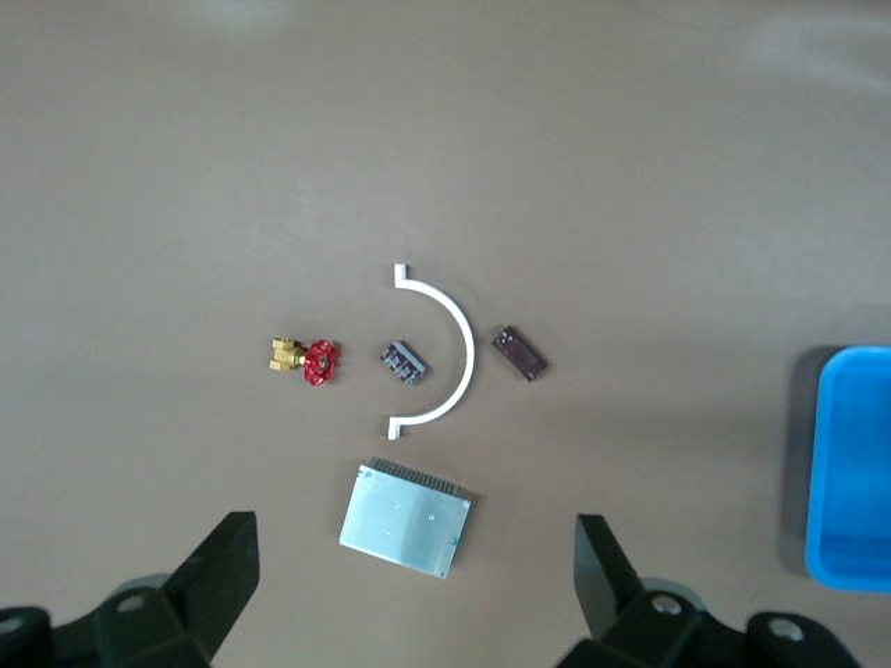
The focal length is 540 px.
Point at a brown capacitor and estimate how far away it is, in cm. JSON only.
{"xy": [518, 354], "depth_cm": 59.3}
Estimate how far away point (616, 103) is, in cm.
57.6
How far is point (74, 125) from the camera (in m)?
0.637
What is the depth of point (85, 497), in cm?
68.6
